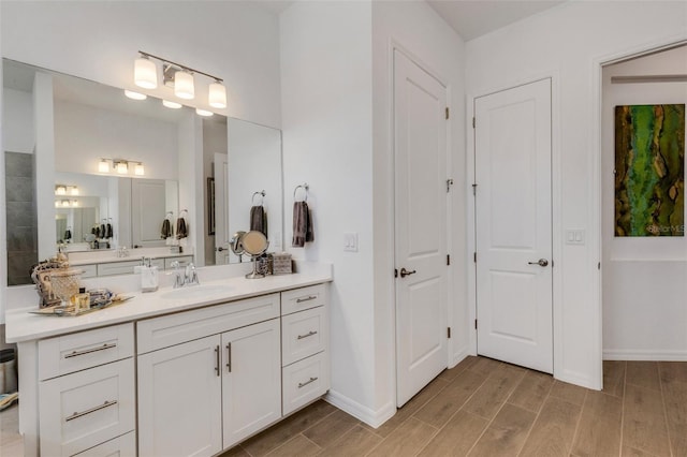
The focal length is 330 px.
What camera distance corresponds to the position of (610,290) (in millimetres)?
2803

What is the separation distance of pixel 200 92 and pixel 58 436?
6.35 feet

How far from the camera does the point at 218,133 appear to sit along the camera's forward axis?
2.28 m

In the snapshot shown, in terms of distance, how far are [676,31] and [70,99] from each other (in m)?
3.58

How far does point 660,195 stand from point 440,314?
210 cm

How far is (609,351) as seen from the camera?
283cm

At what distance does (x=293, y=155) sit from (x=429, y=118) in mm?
1074

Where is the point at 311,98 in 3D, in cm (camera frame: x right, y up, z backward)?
(-23, 94, -235)

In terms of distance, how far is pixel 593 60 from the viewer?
2.34 metres

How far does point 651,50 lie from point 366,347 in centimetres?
268

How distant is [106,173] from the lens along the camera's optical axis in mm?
1863

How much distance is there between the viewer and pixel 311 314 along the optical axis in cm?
210

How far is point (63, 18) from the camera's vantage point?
1658mm

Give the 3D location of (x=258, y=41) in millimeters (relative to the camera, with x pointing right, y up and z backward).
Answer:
(-643, 1411, -2465)

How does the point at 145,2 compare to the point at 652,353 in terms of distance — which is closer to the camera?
the point at 145,2

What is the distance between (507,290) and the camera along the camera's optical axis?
277 cm

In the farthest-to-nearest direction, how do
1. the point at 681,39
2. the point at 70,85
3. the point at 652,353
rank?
1. the point at 652,353
2. the point at 681,39
3. the point at 70,85

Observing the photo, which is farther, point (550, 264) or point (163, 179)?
point (550, 264)

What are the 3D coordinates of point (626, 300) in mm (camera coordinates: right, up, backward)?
(2411, -618, -2789)

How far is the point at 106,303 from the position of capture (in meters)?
1.53

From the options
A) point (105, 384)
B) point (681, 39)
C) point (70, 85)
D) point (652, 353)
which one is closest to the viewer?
point (105, 384)

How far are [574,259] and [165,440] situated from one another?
279cm

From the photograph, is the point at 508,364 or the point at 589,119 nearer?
the point at 589,119
